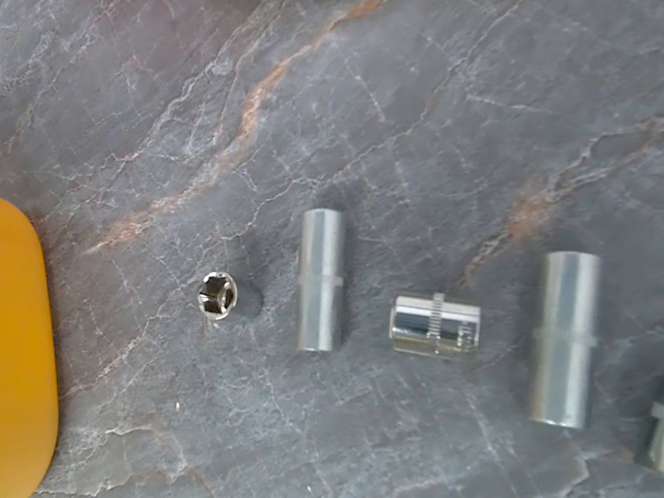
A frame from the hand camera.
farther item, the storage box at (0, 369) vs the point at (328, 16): The point at (328, 16)
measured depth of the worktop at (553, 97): 19 cm
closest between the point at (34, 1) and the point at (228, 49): The point at (228, 49)
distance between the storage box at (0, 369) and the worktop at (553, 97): 22 cm
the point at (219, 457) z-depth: 19 cm
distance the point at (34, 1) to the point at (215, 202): 17 cm
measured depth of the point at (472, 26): 20 cm
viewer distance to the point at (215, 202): 21 cm
